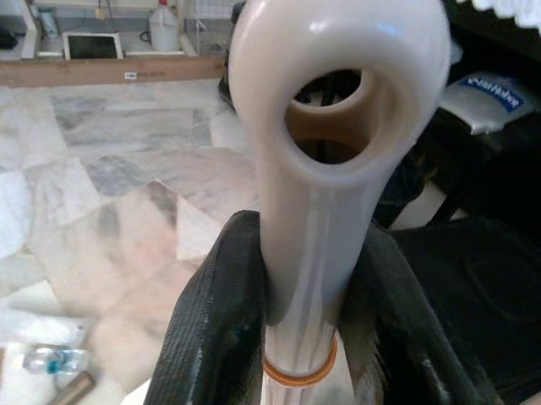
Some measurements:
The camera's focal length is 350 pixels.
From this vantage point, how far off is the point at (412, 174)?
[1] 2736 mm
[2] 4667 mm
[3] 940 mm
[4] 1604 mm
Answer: 3
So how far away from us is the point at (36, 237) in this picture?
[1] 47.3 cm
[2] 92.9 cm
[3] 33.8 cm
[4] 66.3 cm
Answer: 2
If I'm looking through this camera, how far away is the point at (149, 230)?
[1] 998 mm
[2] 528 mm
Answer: 1
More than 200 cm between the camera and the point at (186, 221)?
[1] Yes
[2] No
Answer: 2
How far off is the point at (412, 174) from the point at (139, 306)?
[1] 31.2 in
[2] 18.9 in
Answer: 1
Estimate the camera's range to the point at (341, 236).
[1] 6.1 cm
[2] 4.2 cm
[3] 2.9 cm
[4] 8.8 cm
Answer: 1
